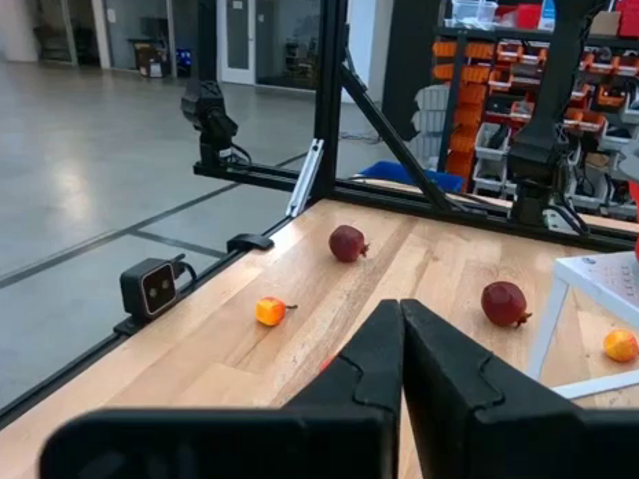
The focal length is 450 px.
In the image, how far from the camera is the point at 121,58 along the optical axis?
6067mm

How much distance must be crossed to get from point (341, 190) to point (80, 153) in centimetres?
385.5

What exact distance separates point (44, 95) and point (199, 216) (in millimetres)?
4209

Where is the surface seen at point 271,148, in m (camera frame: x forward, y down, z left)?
(3.951, -0.795, 0.413)

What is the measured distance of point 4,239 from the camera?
244.7cm

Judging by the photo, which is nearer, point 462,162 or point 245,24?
point 462,162

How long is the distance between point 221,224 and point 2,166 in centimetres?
198.6

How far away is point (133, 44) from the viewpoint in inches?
236.81

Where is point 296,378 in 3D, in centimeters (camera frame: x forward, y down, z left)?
(39.0, 12.1, 2.0)

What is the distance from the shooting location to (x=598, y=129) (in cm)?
203.8

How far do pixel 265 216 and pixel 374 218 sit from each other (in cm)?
225.6

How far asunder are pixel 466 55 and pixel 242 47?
12.646 feet

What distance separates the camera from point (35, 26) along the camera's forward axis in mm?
6031

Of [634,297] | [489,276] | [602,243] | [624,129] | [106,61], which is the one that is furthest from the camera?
[106,61]

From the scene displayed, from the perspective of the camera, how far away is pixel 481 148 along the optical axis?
89.47 inches

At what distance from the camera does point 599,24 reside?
190.0 cm

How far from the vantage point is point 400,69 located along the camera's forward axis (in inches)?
179.44

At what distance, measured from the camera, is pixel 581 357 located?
42.7 cm

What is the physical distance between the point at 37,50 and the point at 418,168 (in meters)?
7.058

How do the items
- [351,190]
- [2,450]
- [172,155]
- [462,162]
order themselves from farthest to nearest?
[172,155] → [462,162] → [351,190] → [2,450]

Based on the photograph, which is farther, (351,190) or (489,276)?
(351,190)

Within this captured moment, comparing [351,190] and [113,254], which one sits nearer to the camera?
[351,190]

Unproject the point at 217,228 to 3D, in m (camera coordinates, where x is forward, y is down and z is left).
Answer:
(2.752, -0.066, 0.610)
